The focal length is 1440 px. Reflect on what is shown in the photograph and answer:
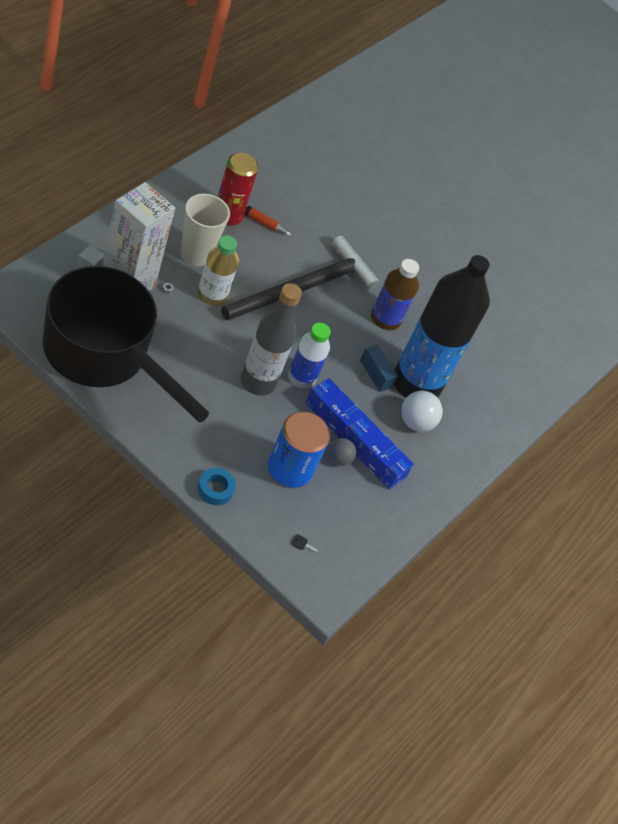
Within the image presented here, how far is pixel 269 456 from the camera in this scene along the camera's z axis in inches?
87.98

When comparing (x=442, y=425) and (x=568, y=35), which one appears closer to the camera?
(x=442, y=425)

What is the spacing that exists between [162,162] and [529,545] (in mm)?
1268

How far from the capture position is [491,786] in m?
2.750

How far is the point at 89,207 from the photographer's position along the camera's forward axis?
10.923 feet

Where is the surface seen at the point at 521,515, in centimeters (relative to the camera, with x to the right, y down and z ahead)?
(46.2, 22.5, 313.3)

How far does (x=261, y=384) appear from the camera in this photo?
2296 millimetres

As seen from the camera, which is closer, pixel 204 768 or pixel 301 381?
pixel 301 381

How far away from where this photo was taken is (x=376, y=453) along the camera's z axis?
7.421 feet

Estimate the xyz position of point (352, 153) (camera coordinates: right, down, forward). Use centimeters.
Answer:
(8.1, -48.5, 269.7)

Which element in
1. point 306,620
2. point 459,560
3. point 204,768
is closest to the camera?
point 306,620

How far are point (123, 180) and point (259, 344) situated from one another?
1.303m

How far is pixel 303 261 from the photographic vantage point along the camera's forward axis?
2510 millimetres

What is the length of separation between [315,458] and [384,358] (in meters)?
0.288

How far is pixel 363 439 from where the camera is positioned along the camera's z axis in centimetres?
227.1

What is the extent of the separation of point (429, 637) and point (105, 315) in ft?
3.323

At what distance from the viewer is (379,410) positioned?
2365mm

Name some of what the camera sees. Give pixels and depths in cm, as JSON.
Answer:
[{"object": "bottle", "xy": [310, 356], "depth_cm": 228.5}]
